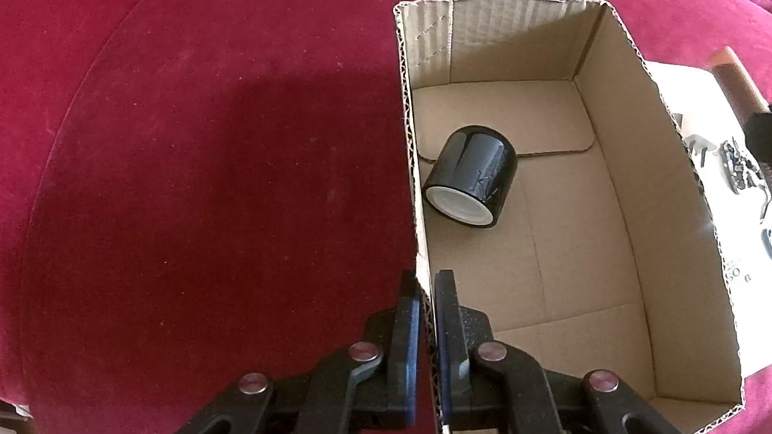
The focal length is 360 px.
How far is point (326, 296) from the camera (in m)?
0.16
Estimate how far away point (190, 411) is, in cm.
12.6
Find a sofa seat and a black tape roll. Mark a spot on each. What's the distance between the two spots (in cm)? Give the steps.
Sofa seat: pixel (227, 148), depth ≈ 19.4 cm
Black tape roll: pixel (471, 178), depth ≈ 15.4 cm
Difference in the image plane ≈ 14.4 cm
Depth difference = 19.4 - 15.4 = 4.0 cm
Straight-line distance = sqrt(difference in the image plane^2 + depth difference^2) = sqrt(14.4^2 + 4.0^2) = 14.9 cm
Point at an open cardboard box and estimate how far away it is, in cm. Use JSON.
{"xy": [686, 206], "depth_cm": 12.5}
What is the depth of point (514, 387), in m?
0.06
